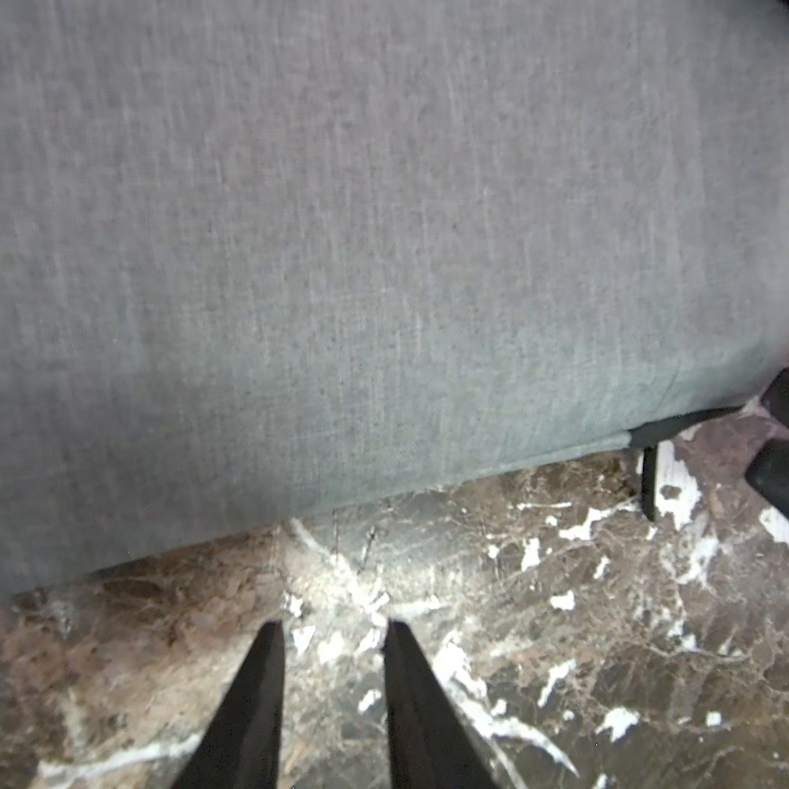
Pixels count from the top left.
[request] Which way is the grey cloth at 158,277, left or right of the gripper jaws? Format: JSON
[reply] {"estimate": "left"}
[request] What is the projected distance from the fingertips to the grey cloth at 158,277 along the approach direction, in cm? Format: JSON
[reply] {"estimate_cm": 2.0}
